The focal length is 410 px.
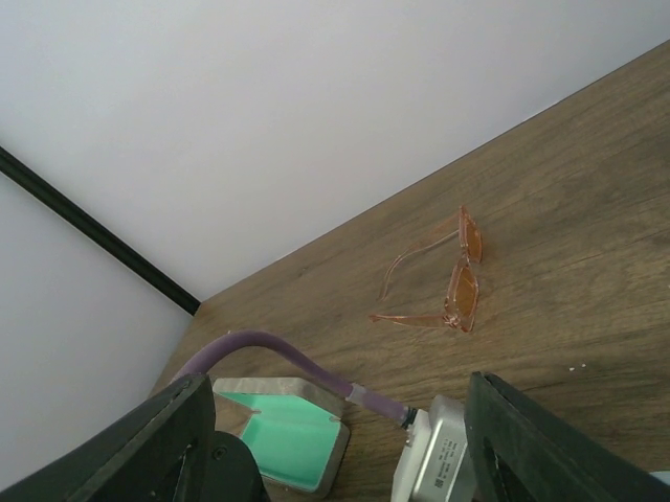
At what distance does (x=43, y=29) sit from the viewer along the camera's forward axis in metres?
0.649

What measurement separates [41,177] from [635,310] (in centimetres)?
103.5

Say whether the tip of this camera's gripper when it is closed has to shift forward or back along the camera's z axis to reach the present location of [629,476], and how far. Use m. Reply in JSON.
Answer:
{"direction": "back", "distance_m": 0.041}

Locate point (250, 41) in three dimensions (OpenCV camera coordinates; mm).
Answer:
(-121, -309, 597)

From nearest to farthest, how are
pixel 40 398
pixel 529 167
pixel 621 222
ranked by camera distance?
pixel 621 222 < pixel 529 167 < pixel 40 398

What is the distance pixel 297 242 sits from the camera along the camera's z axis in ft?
2.752

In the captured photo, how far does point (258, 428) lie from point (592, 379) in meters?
0.362

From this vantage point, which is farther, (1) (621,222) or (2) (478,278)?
(2) (478,278)

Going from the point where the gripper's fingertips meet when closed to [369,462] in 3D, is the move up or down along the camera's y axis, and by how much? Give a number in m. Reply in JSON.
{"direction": "down", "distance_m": 0.152}

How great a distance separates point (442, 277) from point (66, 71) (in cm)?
70.6

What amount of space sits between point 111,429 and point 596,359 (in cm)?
31.7

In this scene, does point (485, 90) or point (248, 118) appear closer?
point (485, 90)

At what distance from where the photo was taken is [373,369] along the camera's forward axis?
1.423ft

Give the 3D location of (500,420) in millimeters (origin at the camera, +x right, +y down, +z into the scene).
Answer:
(33, 34, 80)

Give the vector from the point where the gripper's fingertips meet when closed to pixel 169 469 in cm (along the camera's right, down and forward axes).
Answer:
(-3.4, 0.9, -1.5)

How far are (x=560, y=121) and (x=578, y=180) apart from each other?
0.435 ft

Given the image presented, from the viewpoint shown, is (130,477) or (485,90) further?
(485,90)

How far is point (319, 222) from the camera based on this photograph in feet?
2.606

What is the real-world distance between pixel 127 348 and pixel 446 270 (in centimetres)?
73.4

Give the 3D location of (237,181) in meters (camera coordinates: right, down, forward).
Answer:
(-0.180, -0.131, 0.769)

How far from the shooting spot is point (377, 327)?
0.477 m

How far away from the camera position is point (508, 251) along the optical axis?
41.8 centimetres

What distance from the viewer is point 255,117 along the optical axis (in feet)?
2.215

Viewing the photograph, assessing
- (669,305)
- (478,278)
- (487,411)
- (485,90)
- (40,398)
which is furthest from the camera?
(40,398)

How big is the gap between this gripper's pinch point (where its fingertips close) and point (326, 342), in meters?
0.440

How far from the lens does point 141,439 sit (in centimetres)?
6.7

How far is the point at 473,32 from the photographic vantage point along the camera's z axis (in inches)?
21.02
